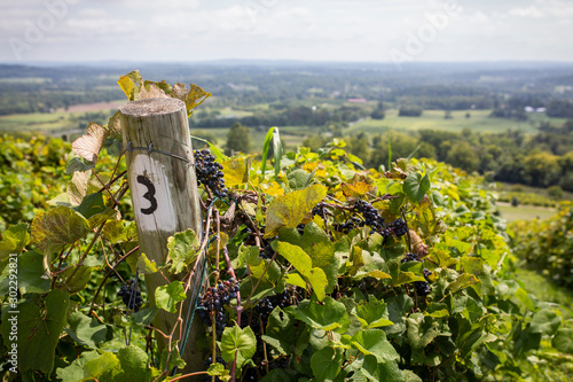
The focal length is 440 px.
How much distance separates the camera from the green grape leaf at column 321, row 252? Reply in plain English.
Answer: Its depth is about 80.6 centimetres.
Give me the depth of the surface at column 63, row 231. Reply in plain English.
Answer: Around 79.9 centimetres.
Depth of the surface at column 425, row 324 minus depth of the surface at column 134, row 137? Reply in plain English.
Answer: Roughly 17.8 centimetres.
